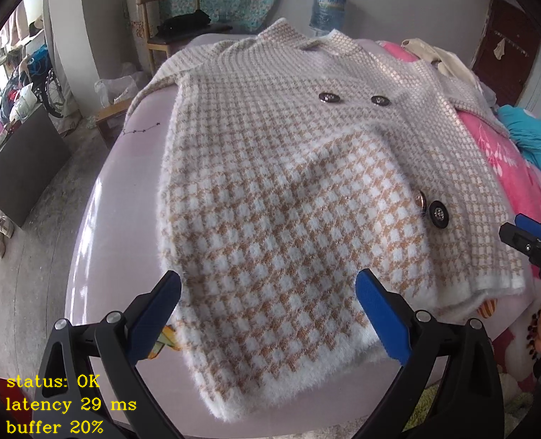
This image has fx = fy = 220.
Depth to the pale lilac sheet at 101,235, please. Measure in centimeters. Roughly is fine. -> 15
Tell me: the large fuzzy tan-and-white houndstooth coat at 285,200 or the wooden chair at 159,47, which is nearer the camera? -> large fuzzy tan-and-white houndstooth coat
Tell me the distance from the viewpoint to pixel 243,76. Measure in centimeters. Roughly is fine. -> 24
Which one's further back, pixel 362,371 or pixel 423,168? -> pixel 423,168
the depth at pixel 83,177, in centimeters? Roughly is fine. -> 76
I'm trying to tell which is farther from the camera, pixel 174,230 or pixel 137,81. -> pixel 137,81
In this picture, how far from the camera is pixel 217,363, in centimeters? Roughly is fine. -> 11
